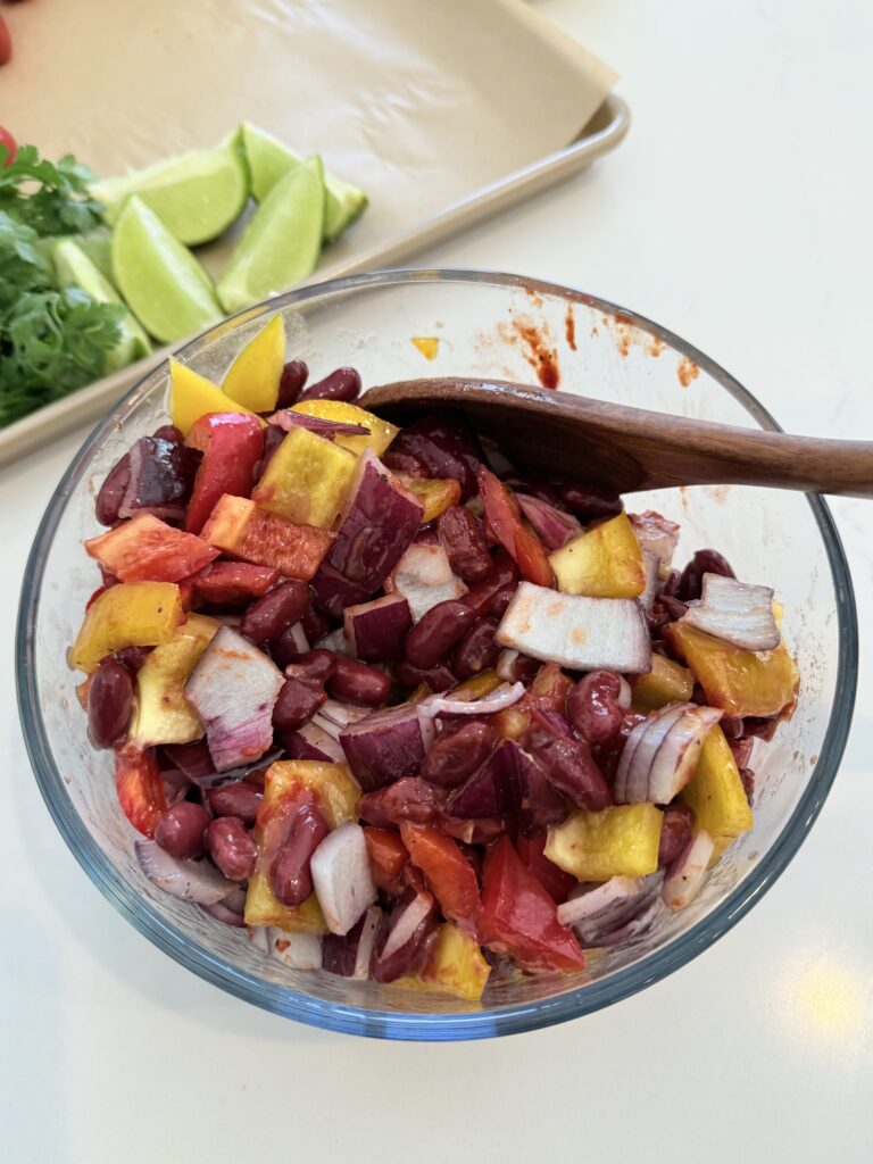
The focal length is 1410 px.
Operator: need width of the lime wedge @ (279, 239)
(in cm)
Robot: roughly 2.4 centimeters
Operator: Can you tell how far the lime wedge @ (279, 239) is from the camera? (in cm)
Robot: roughly 44.1 centimeters
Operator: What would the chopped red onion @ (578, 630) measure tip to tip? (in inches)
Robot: roughly 1.3 inches
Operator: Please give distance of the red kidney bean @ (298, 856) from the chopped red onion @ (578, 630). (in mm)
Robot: roughly 78 millimeters
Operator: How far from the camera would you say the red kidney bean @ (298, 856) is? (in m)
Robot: roughly 0.288 meters
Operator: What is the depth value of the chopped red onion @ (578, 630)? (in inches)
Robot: roughly 12.2 inches
